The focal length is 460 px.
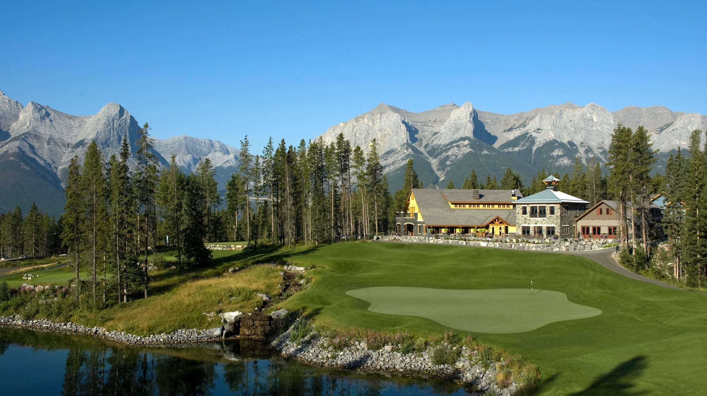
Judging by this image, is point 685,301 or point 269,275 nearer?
point 685,301

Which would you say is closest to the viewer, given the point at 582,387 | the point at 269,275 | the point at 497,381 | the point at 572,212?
the point at 582,387

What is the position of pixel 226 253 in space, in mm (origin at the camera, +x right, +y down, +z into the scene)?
(-15799, 6970, 56906)

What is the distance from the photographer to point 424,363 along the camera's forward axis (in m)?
21.6

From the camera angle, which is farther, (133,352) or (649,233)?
(649,233)

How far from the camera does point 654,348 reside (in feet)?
61.3

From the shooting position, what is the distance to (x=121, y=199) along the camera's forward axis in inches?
1371

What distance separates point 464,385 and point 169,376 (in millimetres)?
14280

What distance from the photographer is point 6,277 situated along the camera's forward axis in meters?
44.7

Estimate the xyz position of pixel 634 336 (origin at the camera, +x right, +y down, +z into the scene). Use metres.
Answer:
(13.21, 6.54, 21.52)

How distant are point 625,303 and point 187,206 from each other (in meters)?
39.4

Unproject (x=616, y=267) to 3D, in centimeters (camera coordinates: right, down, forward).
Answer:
(2495, 660, 4341)

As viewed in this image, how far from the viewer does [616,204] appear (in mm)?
59562

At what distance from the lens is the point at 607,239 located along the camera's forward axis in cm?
6138

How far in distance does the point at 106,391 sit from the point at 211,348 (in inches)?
265

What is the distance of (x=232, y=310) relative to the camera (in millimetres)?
32125

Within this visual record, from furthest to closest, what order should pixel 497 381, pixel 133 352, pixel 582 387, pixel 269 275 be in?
pixel 269 275 > pixel 133 352 > pixel 497 381 > pixel 582 387

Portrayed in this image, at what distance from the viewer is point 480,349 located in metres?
20.6

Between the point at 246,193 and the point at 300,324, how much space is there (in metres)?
48.9

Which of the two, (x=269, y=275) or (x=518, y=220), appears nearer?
(x=269, y=275)

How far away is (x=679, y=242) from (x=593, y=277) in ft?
52.6

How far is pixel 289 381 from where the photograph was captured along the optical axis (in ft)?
69.5

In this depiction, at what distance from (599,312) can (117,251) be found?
3366 cm
